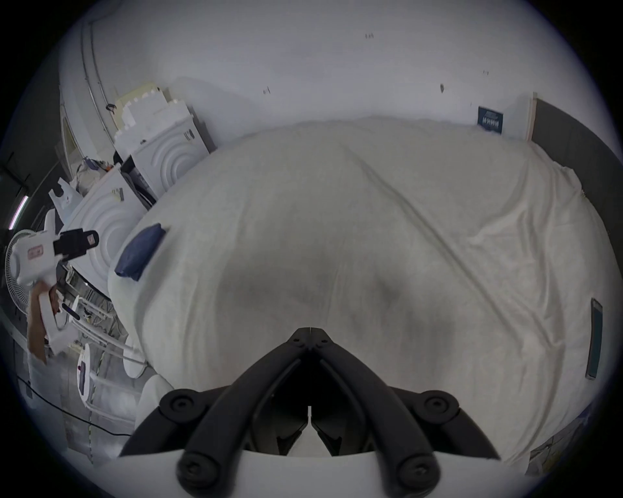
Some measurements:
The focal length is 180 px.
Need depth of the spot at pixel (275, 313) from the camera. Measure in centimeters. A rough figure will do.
~23 centimeters.
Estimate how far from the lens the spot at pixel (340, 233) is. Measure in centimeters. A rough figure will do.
~28 centimeters.
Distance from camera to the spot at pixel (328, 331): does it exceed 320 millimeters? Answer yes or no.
No.
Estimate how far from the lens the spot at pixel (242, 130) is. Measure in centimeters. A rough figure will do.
~109 centimeters.
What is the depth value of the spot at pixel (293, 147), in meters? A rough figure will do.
~0.60 meters.
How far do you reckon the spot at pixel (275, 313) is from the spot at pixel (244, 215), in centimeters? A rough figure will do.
~24 centimeters.
